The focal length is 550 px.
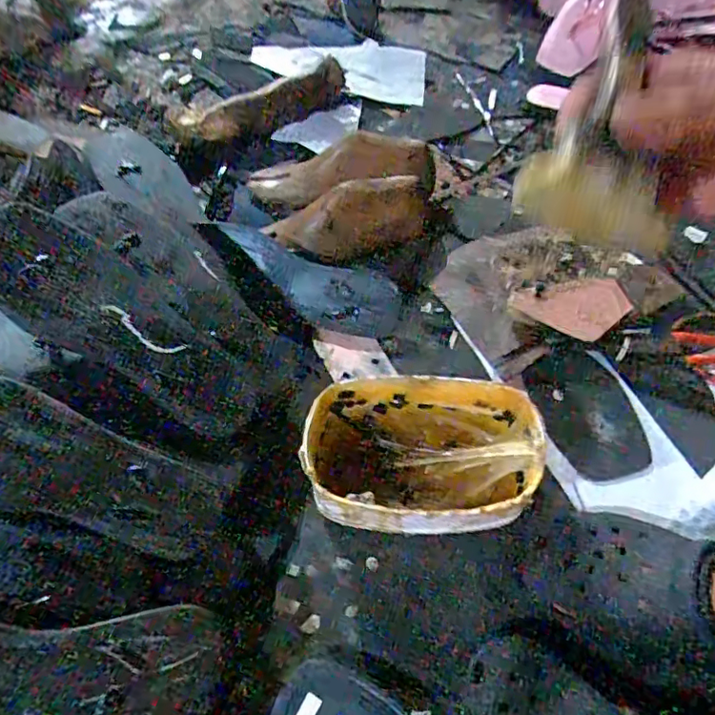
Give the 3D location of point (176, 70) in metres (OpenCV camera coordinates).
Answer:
(-0.283, -0.451, 0.862)

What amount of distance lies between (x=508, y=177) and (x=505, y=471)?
470mm

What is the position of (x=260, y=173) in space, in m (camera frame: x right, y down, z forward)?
(-0.126, -0.240, 0.717)

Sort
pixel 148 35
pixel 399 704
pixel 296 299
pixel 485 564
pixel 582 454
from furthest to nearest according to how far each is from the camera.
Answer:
pixel 148 35
pixel 296 299
pixel 582 454
pixel 485 564
pixel 399 704

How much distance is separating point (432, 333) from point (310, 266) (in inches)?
6.12

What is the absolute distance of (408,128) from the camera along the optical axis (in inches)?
32.91

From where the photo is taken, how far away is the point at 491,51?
3.039 feet

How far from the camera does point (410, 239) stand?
0.649m

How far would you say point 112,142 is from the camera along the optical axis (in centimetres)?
70.7

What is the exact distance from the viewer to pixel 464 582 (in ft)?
1.594

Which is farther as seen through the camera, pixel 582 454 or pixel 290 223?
pixel 290 223

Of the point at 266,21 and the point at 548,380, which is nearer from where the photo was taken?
the point at 548,380

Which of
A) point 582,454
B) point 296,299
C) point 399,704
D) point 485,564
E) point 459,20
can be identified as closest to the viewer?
point 399,704

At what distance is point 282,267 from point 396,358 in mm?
161

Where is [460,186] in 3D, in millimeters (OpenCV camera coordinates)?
(145, -239, 768)

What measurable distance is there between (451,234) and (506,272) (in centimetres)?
8.0

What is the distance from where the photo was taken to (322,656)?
449mm

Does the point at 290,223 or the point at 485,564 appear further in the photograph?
the point at 290,223

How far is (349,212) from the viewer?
2.084 feet

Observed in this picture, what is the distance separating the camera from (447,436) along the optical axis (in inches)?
20.95

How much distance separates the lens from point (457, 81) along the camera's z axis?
33.83 inches

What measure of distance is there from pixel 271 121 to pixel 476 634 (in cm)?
69.5

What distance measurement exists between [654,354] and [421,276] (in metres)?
0.264
